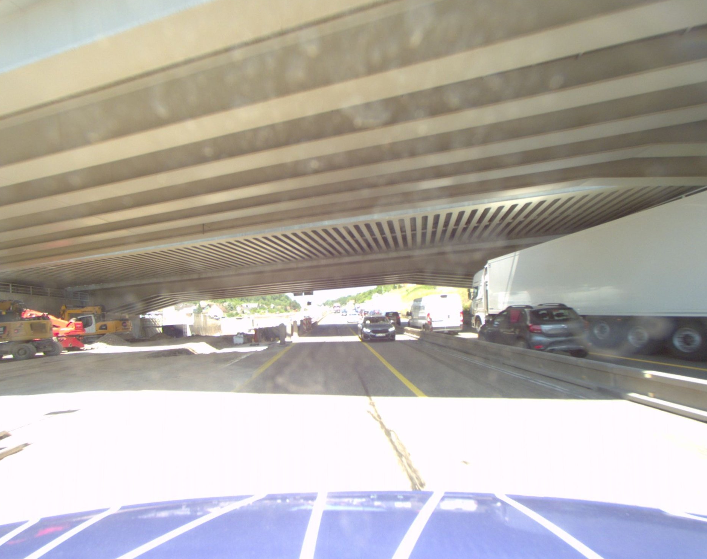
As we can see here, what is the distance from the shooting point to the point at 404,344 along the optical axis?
1708 centimetres

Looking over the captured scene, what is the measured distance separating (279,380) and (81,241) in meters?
12.0

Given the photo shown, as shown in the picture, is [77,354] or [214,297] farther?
[214,297]

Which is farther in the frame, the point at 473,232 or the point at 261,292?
the point at 261,292

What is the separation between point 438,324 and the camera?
1974 cm

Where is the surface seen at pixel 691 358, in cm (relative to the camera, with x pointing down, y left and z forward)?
(225, -931, 1030)

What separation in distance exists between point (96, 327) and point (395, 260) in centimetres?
2973

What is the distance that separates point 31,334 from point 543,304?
28.4m

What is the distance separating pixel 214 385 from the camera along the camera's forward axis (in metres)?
8.05

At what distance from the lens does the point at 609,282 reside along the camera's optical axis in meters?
11.4

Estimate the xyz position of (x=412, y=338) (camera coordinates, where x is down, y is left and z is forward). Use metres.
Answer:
(3.46, -3.25, 19.83)

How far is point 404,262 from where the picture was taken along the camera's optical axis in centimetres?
3503

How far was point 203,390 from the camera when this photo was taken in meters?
7.55

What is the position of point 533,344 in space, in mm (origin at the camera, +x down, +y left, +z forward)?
(1832, -4859, 9819)

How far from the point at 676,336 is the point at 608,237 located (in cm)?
346

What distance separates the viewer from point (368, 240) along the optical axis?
25.7m

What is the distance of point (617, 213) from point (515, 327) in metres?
18.7

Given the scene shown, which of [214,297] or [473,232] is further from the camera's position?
[214,297]

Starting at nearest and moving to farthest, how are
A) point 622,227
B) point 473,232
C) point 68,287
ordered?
point 622,227
point 473,232
point 68,287

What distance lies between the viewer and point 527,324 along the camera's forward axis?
10.1 m

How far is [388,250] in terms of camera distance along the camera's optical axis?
30639 mm

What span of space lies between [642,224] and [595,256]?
6.02 ft

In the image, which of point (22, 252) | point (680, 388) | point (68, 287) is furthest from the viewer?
point (68, 287)
